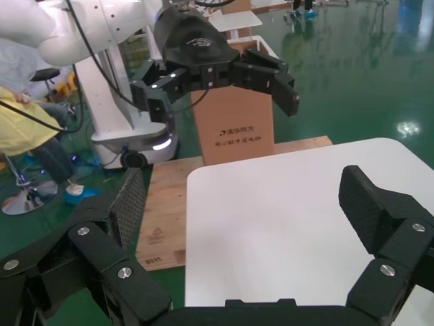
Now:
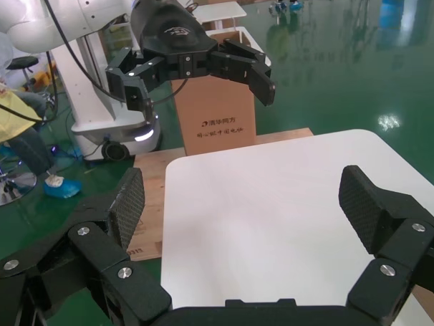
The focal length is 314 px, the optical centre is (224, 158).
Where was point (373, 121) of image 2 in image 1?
[392, 128]
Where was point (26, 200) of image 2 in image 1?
[47, 208]
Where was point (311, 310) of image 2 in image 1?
on the gripper
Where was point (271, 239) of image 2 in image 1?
[293, 250]
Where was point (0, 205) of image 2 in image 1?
[23, 213]
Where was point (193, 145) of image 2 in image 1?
[211, 154]
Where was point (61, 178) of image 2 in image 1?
[81, 187]
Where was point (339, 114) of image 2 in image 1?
[358, 121]
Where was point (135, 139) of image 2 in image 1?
[153, 148]
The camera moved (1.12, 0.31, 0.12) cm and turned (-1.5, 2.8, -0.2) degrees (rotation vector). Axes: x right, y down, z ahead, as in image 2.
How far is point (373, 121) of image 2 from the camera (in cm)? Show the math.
In image 1: (392, 128)
Lens distortion: small
With the camera's turn undone = (392, 128) rotated by (1.5, -2.8, 0.2) degrees = (373, 121)
Shift in x = 373 - 373 = 0 px, too small to triangulate
Estimated depth ≈ 210.0 cm
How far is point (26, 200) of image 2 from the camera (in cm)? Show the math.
In image 1: (47, 208)
Lens distortion: small
With the camera's turn undone = (47, 208) rotated by (1.5, -2.8, 0.2) degrees = (27, 200)
Shift in x = 27 - 26 = 1 px, too small to triangulate
Estimated depth ≈ 208.4 cm
